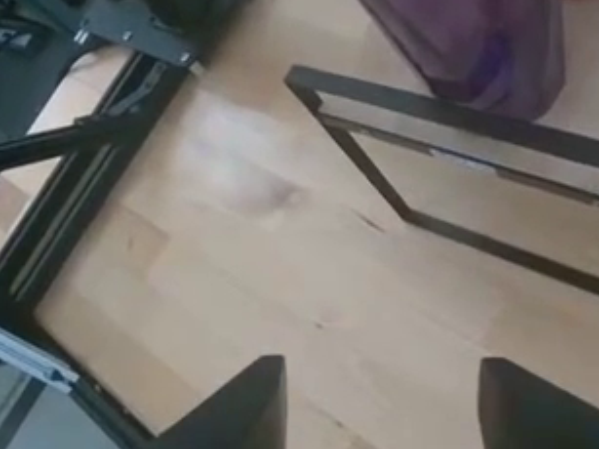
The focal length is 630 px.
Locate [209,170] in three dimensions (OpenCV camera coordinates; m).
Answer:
(-0.083, -0.049, 0.602)

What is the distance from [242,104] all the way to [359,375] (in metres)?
0.30

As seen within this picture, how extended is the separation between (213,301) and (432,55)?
341mm

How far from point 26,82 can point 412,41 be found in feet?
6.99

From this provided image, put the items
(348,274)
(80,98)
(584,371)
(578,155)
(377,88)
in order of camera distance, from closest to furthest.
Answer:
1. (578,155)
2. (377,88)
3. (584,371)
4. (348,274)
5. (80,98)

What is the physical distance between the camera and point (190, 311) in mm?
546

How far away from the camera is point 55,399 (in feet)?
1.90

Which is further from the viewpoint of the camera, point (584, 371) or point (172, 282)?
point (172, 282)

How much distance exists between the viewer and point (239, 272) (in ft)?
1.76

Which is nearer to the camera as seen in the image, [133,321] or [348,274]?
[348,274]

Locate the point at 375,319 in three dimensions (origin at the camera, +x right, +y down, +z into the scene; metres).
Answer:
(0.056, 0.069, 0.456)

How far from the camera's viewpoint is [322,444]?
437 mm

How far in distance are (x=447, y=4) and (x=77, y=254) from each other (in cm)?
52.1

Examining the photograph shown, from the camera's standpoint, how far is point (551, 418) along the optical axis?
0.07 metres

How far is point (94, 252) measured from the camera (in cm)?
63.9

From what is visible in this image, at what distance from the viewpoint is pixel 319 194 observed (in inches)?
20.76

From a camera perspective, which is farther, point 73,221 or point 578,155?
point 73,221

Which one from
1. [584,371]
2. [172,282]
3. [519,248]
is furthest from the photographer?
[172,282]

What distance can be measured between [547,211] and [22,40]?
85.95 inches

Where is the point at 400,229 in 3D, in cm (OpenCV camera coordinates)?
(7.7, 0.4, 47.5)

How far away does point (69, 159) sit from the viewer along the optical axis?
684 millimetres

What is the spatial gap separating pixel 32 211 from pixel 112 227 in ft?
0.33

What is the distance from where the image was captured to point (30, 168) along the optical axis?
29.46 inches
